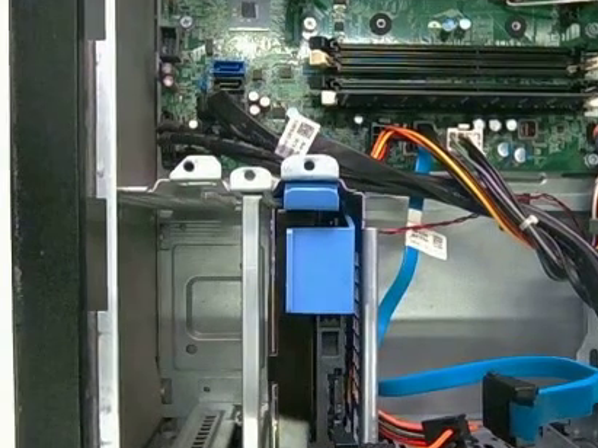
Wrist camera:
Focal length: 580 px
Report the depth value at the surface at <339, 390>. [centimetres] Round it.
18 centimetres
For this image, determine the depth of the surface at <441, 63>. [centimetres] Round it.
31 centimetres
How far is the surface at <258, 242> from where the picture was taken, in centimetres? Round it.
18 centimetres
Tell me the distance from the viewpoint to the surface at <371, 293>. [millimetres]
187 millimetres
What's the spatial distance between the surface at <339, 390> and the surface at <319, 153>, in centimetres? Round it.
11 centimetres
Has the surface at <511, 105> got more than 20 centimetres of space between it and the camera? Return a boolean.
True
